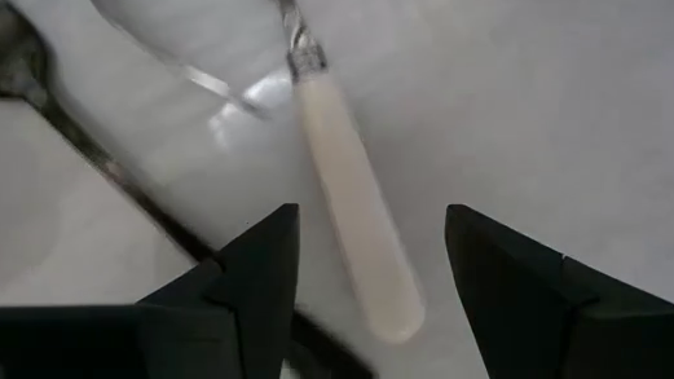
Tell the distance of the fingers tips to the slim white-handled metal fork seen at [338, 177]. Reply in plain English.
Estimated at 3.1 cm.
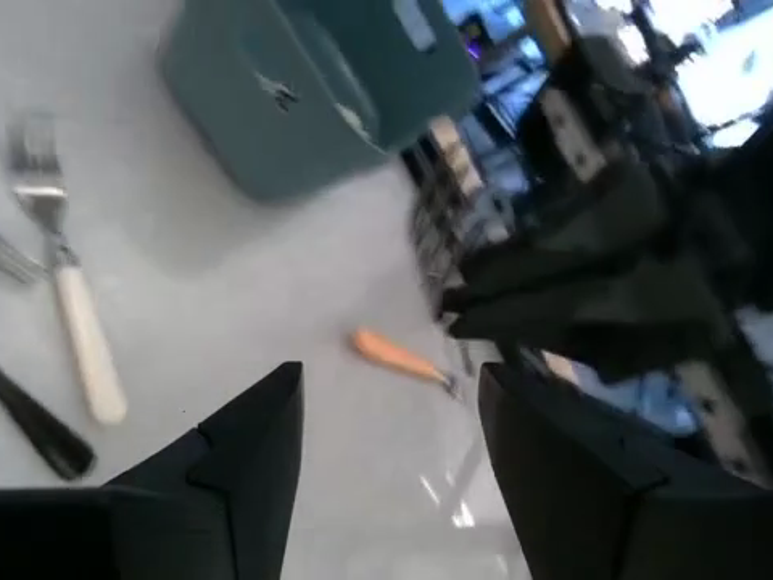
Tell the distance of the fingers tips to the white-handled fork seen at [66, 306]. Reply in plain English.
Estimated at 23.2 cm.
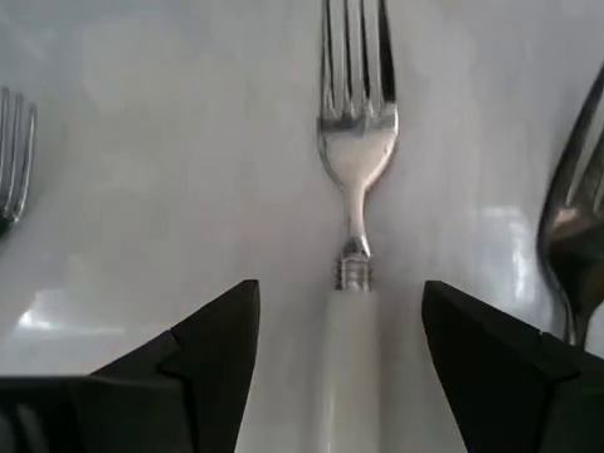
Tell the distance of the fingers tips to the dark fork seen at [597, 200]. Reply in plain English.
Estimated at 6.7 cm.
